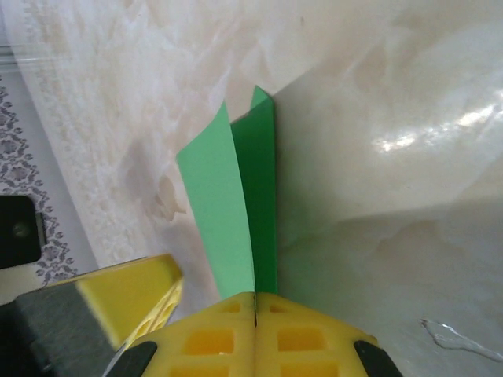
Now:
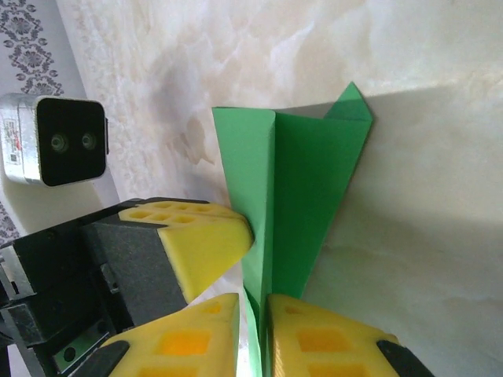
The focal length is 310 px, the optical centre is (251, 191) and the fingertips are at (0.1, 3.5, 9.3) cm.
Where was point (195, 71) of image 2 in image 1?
[158, 134]
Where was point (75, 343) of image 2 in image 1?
out of view
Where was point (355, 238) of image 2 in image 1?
[300, 228]
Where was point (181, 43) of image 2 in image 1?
[145, 116]
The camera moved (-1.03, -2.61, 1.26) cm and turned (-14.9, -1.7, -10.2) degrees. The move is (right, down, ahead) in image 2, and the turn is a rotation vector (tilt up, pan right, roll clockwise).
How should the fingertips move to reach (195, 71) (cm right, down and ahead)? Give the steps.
Same point in image 1: (158, 134)
Lens distortion: small
Without the rotation = (158, 134) rotated by (14.9, 1.7, 10.2) degrees = (180, 29)
Parallax in y = 29 - 71 = -42 px
Pixels from centre = 29 - 191 = -162 px
Depth = (focal length · move down - pixels from centre · move ahead) / parallax = (310 · (-2.61) - (-162) · 1.26) / (-42) = (-809.1 - (-204.12)) / (-42) = -604.98 / (-42) = 14.4 cm
Right of the camera = (x - centre x) · depth / focal length = (195 - 251) · 14.4 / 310 = -2.6 cm
Down from the camera = (y - centre y) · depth / focal length = (71 - 191) · 14.4 / 310 = -5.6 cm
From the fingertips = (right, down, depth) - fingertips = (-2.6, -5.6, 14.4) - (0.1, 3.5, 9.3) = (-2.7, -9.1, 5.1) cm
Between the fingers? no
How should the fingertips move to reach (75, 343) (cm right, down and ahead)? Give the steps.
Same point in image 1: out of view, so can't triangulate
Depth ≈ 13.9 cm
Right of the camera = (x - centre x) · depth / focal length = (75 - 251) · 13.9 / 310 = -7.9 cm
Down from the camera = (y - centre y) · depth / focal length = (343 - 191) · 13.9 / 310 = 6.8 cm
From the fingertips = (right, down, depth) - fingertips = (-7.9, 6.8, 13.9) - (0.1, 3.5, 9.3) = (-8.0, 3.3, 4.6) cm
Between the fingers? no
